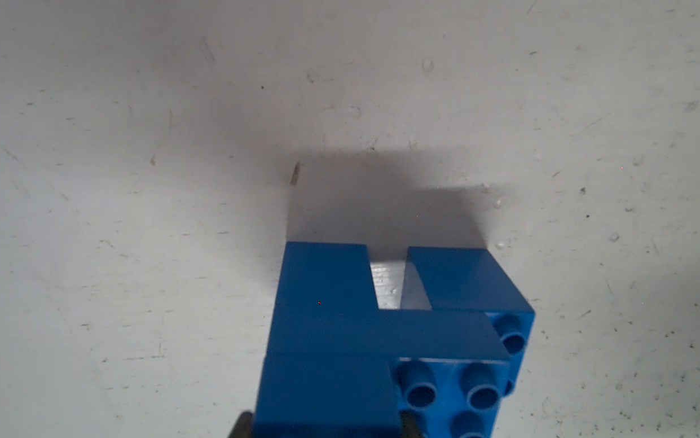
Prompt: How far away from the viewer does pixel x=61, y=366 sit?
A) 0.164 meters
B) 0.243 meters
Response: A

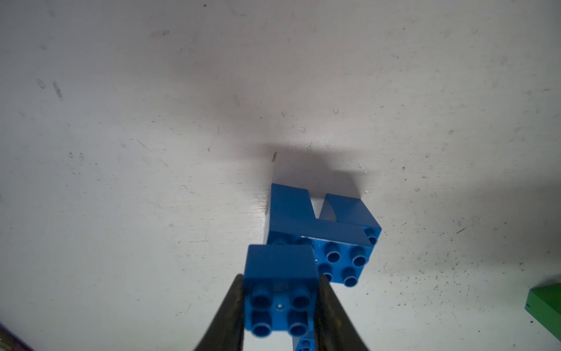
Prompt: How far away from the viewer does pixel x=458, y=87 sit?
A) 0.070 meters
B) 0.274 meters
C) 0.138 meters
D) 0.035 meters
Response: C

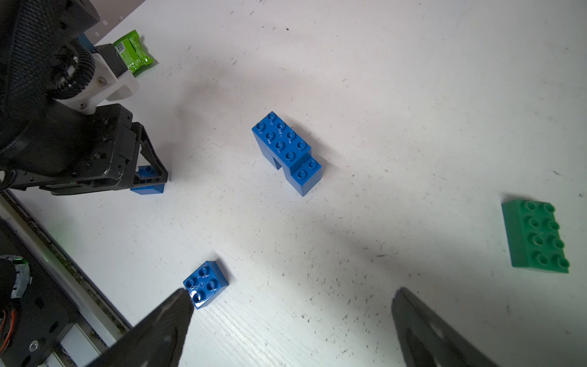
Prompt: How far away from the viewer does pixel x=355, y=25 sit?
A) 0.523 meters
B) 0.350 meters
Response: B

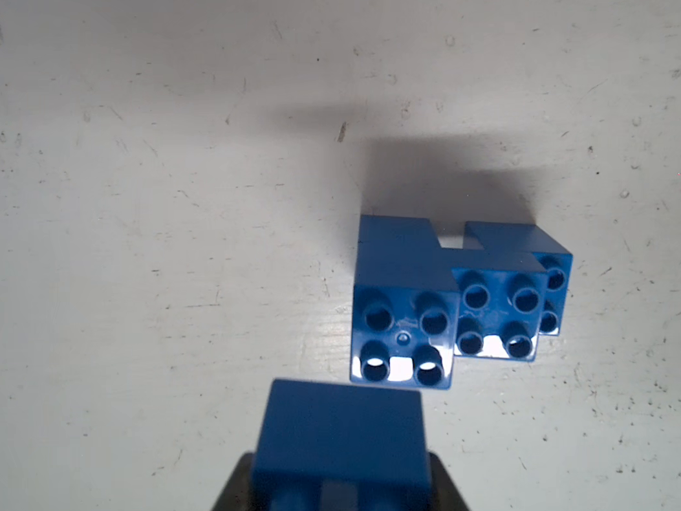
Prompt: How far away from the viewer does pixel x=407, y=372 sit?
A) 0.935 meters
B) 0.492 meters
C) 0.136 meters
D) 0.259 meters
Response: C

